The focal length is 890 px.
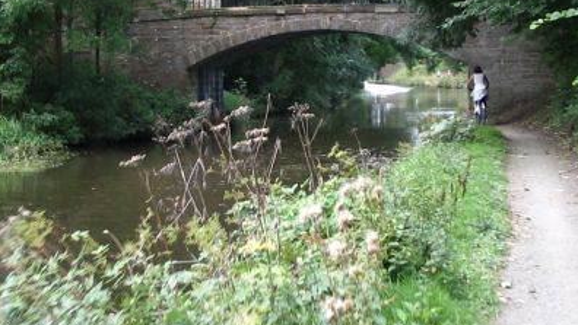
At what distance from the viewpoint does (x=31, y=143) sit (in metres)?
19.8

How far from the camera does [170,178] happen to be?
15.3 metres

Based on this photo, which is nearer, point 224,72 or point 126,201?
point 126,201

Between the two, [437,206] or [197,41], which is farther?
[197,41]

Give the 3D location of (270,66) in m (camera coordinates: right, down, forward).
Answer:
(-0.70, -3.71, 33.95)

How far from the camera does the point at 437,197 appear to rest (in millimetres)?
7359

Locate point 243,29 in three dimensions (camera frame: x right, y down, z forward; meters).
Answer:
(-1.34, -3.89, 25.77)

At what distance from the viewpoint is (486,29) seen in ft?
74.7

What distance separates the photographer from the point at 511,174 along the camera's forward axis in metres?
11.6

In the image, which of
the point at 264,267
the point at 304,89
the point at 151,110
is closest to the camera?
the point at 264,267

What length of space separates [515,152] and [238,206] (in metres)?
8.86

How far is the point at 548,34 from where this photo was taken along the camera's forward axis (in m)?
16.3

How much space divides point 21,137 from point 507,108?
1205 centimetres

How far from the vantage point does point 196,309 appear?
12.3ft

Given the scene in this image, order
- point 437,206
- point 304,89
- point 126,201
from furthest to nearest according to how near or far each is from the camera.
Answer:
point 304,89, point 126,201, point 437,206

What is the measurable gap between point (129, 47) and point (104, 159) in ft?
12.5

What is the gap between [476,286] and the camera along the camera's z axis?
20.0ft

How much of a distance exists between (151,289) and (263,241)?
105 cm

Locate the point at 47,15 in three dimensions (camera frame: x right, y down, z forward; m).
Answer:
(-5.75, -3.51, 21.04)

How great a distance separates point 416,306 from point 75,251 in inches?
225

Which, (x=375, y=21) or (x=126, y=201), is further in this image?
(x=375, y=21)

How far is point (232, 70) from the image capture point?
33892mm

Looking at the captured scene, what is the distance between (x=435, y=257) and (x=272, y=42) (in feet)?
72.6
